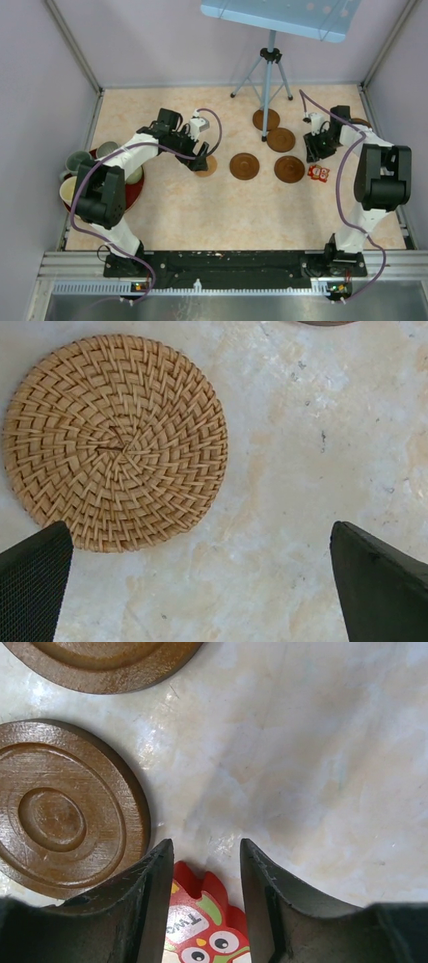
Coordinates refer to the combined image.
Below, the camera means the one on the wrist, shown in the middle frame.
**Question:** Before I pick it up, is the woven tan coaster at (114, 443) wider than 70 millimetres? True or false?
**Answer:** true

